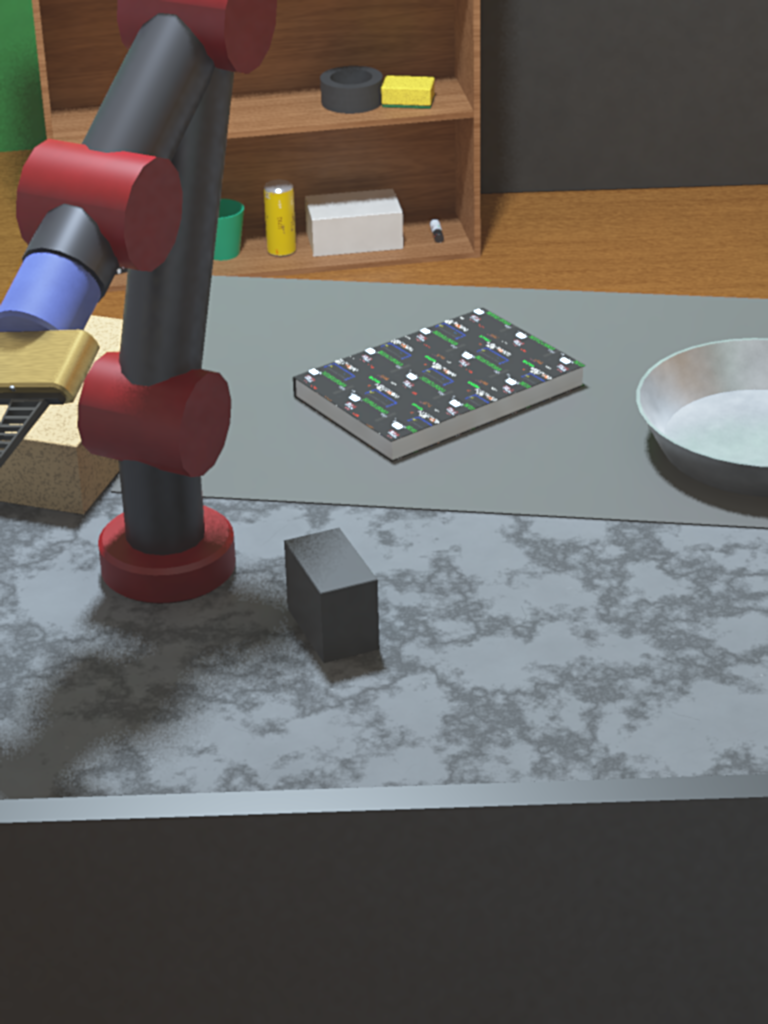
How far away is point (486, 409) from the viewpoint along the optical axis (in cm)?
211.1

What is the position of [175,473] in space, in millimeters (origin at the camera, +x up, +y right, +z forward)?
(31, -169, 1841)

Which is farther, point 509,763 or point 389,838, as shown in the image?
point 509,763

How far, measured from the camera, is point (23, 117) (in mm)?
4629

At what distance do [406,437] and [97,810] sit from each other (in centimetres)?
85.4

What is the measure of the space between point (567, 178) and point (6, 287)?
3.632 ft

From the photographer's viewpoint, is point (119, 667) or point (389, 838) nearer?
point (389, 838)

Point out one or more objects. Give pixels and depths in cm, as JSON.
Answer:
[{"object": "block", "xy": [332, 595], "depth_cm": 177.2}]

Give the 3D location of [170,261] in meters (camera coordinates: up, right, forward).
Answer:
(0.197, -0.168, 1.784)

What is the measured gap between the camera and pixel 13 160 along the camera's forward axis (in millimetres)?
4622

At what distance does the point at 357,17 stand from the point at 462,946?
3.012 meters

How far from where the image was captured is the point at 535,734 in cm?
171.8

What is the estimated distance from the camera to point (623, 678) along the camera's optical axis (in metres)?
1.776

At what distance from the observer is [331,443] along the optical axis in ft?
6.871

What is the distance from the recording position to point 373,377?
2.155 m

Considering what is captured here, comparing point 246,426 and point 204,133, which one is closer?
point 204,133

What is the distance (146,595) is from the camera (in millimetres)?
1873

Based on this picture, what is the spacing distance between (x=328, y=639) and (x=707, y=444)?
0.466 meters
